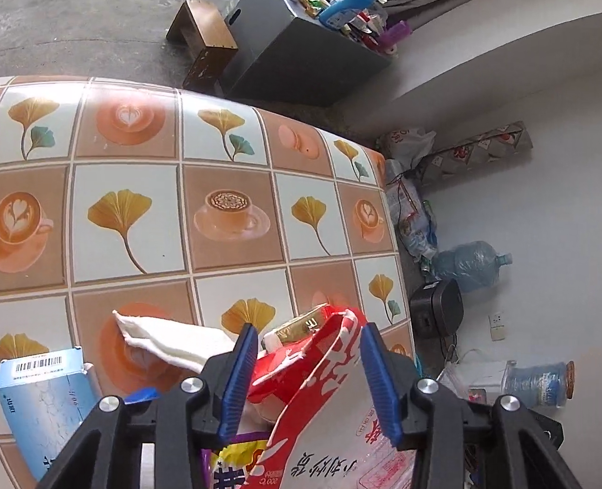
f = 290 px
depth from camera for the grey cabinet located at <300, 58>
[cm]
79.8cm
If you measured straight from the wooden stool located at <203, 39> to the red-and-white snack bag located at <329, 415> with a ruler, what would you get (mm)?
925mm
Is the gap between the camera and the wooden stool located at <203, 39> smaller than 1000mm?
Yes
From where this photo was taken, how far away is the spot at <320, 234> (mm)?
314mm
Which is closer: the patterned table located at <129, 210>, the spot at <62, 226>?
The spot at <62, 226>
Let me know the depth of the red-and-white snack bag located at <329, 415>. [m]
0.136m
